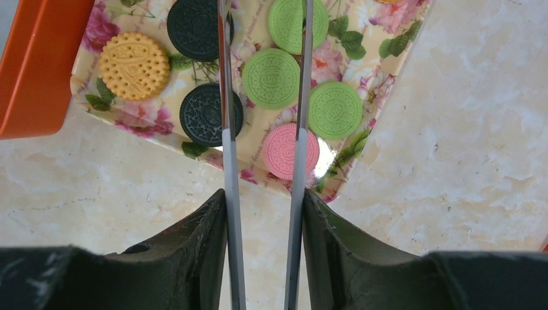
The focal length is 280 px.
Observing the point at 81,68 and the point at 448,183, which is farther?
the point at 448,183

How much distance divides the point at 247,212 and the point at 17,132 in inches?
6.43

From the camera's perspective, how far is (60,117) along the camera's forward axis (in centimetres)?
20.5

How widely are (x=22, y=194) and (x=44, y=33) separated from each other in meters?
0.133

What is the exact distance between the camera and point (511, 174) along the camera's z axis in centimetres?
24.2

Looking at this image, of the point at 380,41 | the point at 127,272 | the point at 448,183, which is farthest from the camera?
the point at 448,183

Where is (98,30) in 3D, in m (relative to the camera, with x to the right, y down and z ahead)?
(-0.123, -0.089, 0.194)

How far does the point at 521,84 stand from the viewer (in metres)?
0.231

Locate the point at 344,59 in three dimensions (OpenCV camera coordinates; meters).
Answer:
(0.054, -0.075, 0.215)

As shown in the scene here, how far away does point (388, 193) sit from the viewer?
0.237 m

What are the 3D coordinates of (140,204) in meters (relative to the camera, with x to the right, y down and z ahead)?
(-0.109, 0.039, 0.225)

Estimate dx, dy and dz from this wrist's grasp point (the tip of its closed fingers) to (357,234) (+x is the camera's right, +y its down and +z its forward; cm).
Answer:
(3.0, 0.4, -6.0)

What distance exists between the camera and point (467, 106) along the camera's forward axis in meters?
0.231

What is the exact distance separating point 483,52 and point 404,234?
164 millimetres

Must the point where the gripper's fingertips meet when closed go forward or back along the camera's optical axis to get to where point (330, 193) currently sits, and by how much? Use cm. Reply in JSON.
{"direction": "forward", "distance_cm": 7.0}

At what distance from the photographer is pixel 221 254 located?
9.2cm

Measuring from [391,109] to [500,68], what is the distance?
3.85 inches

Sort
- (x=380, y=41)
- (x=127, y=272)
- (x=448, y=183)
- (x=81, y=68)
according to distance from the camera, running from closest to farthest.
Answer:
(x=127, y=272), (x=81, y=68), (x=380, y=41), (x=448, y=183)

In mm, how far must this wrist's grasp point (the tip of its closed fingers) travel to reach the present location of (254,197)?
83

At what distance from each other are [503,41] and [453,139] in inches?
3.46

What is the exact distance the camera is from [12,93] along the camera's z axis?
16.0cm

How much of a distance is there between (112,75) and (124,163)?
0.068m

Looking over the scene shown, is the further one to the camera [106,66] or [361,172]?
[361,172]

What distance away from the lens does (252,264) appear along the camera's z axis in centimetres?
23.8

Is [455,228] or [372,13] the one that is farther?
[455,228]

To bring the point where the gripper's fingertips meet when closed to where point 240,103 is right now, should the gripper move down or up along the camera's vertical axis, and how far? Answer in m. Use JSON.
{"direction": "up", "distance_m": 0.059}

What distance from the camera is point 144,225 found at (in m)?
0.228
